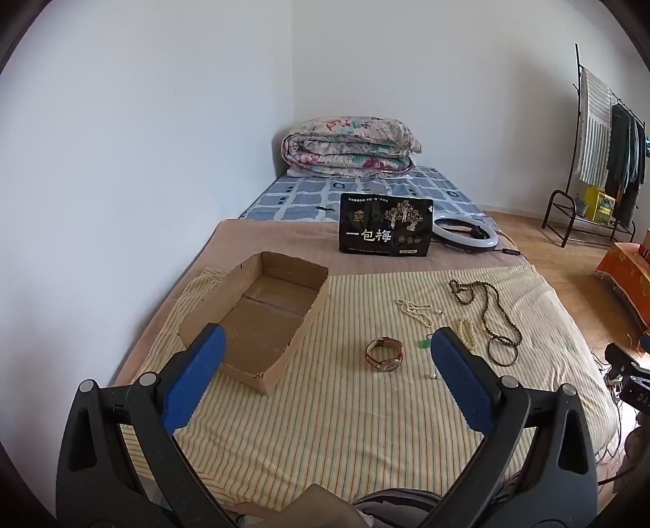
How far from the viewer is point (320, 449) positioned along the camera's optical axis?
9.97 inches

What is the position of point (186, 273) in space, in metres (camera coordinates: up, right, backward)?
(-0.044, -0.368, -0.587)

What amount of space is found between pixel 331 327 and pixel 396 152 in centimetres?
108.6

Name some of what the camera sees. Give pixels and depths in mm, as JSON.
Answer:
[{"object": "striped cloth", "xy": [345, 427], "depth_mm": 280}, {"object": "cardboard box", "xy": [260, 317], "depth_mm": 444}, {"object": "brown-strap watch", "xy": [384, 353], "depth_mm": 381}]

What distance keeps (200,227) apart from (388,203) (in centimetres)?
52.1

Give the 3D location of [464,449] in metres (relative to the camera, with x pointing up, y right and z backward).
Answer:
(-0.261, 0.187, -0.225)

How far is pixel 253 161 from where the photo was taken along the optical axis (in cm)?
99.3

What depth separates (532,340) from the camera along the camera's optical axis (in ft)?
1.185

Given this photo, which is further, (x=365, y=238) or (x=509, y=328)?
(x=365, y=238)

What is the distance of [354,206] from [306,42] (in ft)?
4.961

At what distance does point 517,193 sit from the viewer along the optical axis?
1.656 meters

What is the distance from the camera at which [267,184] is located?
120.6 cm

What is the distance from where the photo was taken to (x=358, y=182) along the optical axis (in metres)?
1.235

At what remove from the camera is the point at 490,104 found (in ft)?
4.346

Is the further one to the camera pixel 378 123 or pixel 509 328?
pixel 378 123

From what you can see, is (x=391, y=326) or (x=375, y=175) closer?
(x=391, y=326)

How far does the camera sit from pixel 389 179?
1285 mm

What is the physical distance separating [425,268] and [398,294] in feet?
0.437
